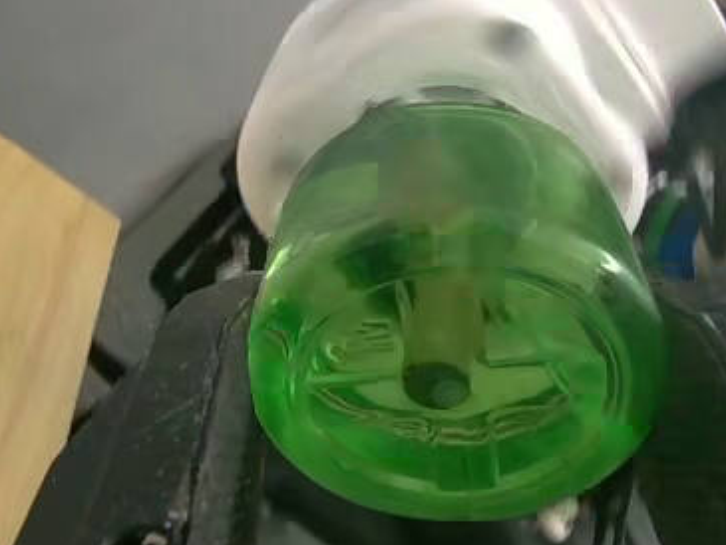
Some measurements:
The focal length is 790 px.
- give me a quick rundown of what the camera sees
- A see-through green container fills the middle of the view, with its ribbed round base facing the camera and a pale, whitish shape behind it. Dark mechanical-looking parts sit below and to the sides, with a light wood-coloured surface on the left. The background is plain grey and the image is a bit blurry.
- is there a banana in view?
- No, no banana here.
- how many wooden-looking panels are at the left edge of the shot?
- There is one light wood-coloured panel at the left edge.
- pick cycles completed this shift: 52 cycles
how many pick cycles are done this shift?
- 52 cycles
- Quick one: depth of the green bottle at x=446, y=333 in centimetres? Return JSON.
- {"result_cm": 7.6}
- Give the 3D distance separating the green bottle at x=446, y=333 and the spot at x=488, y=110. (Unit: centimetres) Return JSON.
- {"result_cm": 3.1}
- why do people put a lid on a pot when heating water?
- A lid traps heat and steam, so the water boils sooner.
